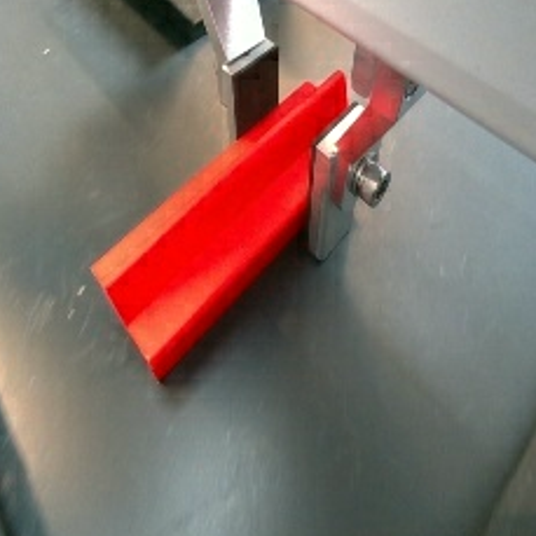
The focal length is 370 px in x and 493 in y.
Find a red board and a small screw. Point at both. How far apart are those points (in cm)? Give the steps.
Red board: at (183, 265), depth ~ 12.8 cm
Small screw: at (368, 181), depth ~ 12.2 cm
Offset in the image plane ~ 6.7 cm
Depth offset = 12.8 - 12.2 = 0.6 cm
Total distance = sqrt(offset in the image plane**2 + depth offset**2) = sqrt(6.7**2 + 0.6**2) = 6.7 cm
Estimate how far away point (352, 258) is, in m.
0.14
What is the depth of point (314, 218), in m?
0.13
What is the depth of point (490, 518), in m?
0.10
